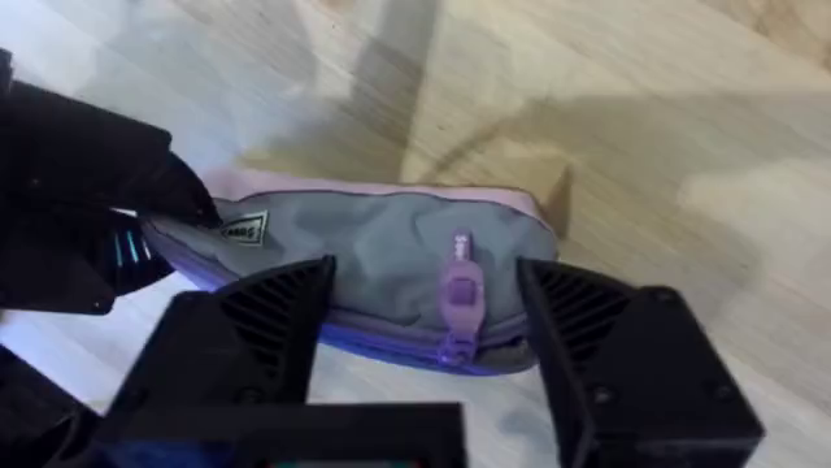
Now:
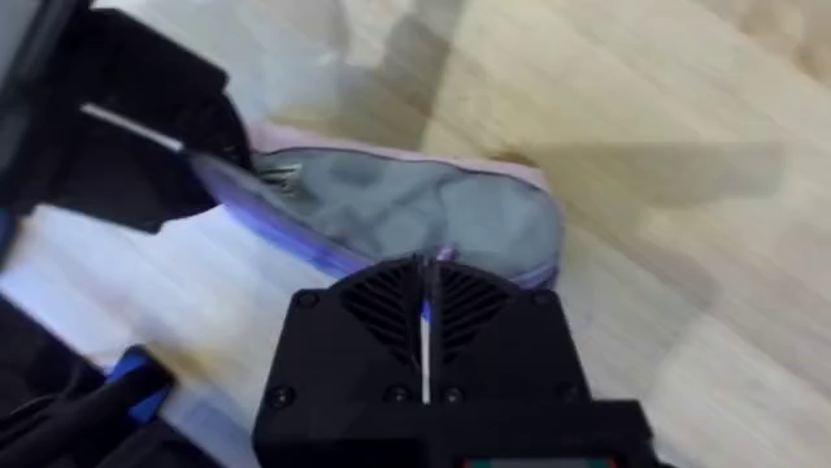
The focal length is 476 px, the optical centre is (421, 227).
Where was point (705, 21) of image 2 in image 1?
[712, 23]
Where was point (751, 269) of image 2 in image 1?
[779, 302]
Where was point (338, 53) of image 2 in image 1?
[305, 85]
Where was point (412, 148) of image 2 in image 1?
[389, 181]
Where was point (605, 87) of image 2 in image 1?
[599, 105]
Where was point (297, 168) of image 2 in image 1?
[264, 215]
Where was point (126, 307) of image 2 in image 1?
[118, 356]
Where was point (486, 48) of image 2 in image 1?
[463, 70]
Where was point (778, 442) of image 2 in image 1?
out of view
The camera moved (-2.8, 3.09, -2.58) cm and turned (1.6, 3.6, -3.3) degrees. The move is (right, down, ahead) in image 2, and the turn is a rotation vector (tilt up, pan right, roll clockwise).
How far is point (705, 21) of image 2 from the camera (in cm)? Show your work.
Match in image 1: (712, 23)
Lens distortion: small
Without the rotation = (712, 23) rotated by (-1.6, -3.6, 3.3) degrees = (680, 61)
Parallax in y = 61 - 21 = 40 px
Pixels from centre = 61 - 227 = -166 px
Depth = (focal length * move down - pixels from centre * move ahead) / parallax = (476 * 3.09 - (-166) * (-2.58)) / 40 = (1470.84 - 428.28) / 40 = 1042.56 / 40 = 26.1 cm
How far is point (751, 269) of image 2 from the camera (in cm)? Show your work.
Match in image 1: (779, 302)
Lens distortion: small
Without the rotation = (779, 302) rotated by (-1.6, -3.6, 3.3) degrees = (731, 331)
Parallax in y = 331 - 269 = 62 px
Pixels from centre = 331 - 227 = 104 px
Depth = (focal length * move down - pixels from centre * move ahead) / parallax = (476 * 3.09 - 104 * (-2.58)) / 62 = (1470.84 - (-268.32)) / 62 = 1739.16 / 62 = 28.1 cm
